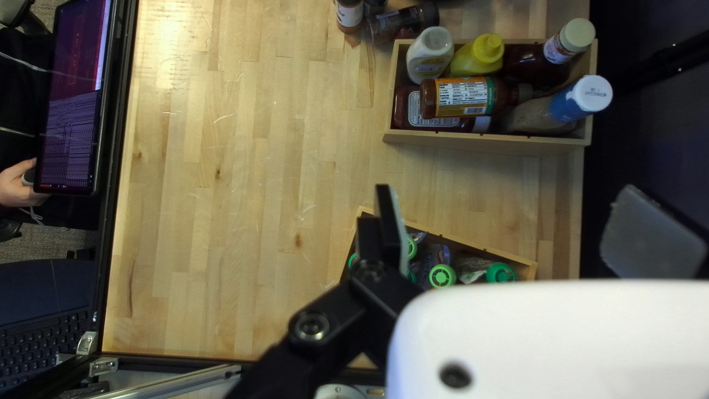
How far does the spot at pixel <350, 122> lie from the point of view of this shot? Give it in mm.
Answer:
Roughly 647 mm
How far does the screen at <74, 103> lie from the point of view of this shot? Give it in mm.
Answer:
Roughly 674 mm
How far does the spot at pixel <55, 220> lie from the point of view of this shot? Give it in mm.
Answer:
Roughly 1034 mm
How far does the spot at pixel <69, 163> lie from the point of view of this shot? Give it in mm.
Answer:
Roughly 664 mm
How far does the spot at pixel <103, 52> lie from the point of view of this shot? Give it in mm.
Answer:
Roughly 642 mm
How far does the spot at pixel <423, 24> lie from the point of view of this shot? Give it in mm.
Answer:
Roughly 620 mm
